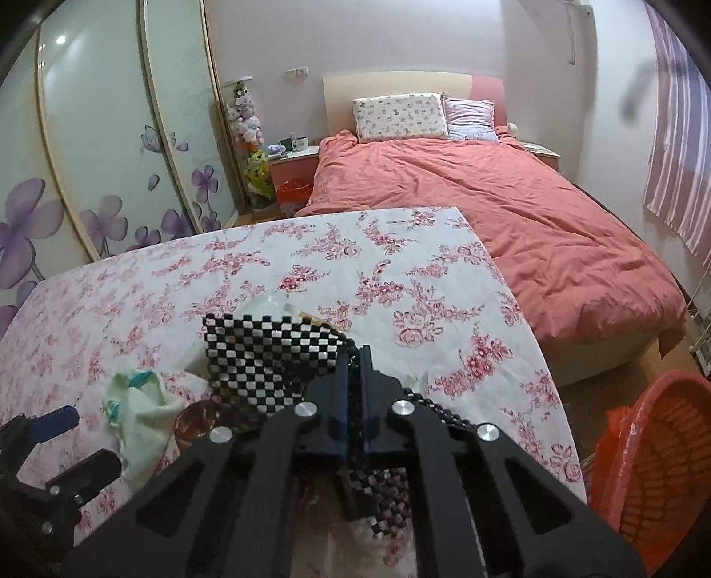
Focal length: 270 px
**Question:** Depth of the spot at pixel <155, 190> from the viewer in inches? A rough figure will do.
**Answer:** 45 in

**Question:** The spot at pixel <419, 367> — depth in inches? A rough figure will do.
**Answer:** 7 in

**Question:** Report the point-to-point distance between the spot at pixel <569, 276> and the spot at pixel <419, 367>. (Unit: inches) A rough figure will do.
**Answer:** 25 in

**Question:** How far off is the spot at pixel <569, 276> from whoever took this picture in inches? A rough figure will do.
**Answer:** 21 in

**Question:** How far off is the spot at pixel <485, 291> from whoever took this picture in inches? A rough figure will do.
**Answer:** 8 in

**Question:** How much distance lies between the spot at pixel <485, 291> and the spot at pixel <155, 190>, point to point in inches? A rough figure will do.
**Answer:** 64 in

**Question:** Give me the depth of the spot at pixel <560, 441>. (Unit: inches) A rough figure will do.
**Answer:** 4 in

